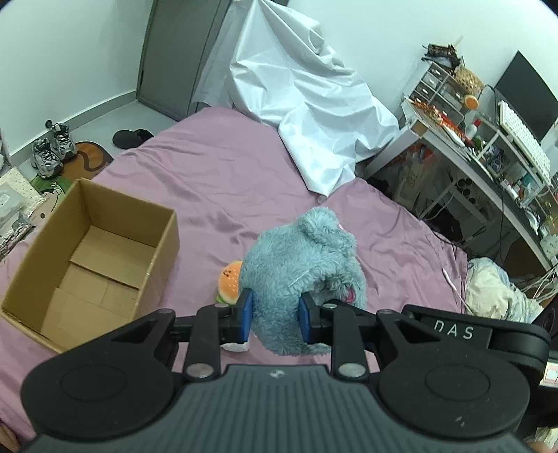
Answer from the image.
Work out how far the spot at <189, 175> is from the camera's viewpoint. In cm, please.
Roughly 44.2 cm from the viewpoint.
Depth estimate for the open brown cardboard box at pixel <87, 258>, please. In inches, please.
It's about 11.1 in away.
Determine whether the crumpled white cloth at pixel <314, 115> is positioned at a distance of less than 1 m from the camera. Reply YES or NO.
YES.
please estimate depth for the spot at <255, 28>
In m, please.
It's 0.560 m away.
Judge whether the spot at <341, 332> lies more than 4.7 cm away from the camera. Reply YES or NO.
YES.
